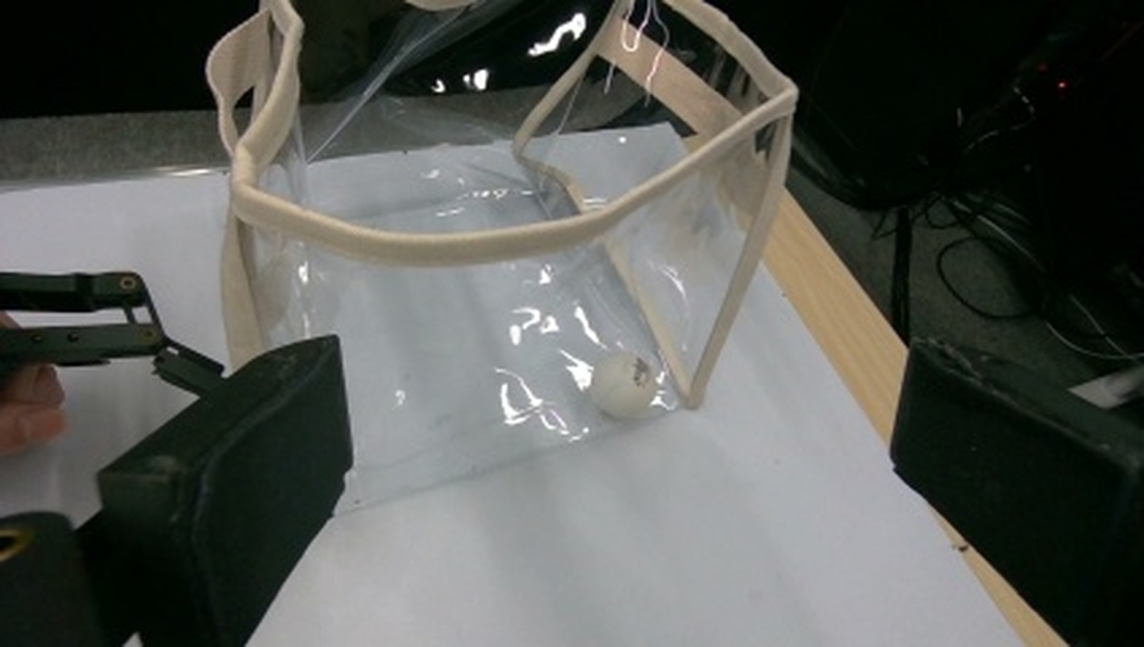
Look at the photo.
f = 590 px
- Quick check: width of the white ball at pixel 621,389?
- 3.9 cm wide.
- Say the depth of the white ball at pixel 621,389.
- I'd estimate 35.0 cm.
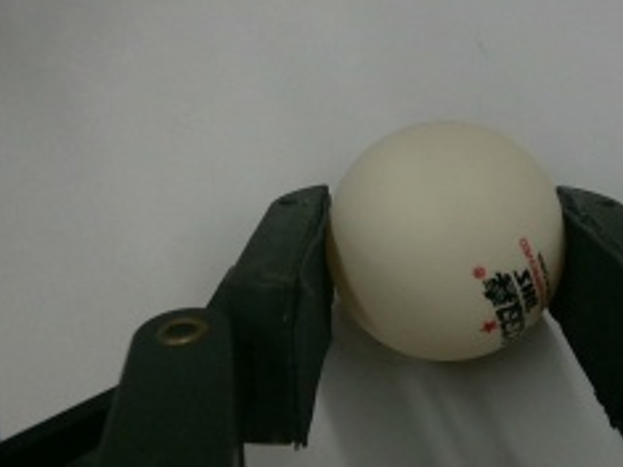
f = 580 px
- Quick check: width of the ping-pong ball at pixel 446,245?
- 3.4 cm wide.
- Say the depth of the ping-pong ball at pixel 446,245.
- I'd estimate 7.5 cm.
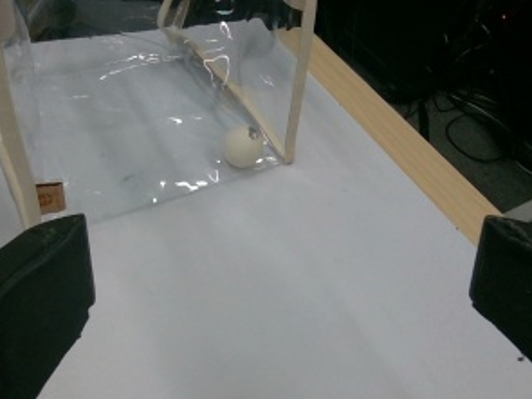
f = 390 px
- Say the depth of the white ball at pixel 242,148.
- I'd estimate 36.7 cm.
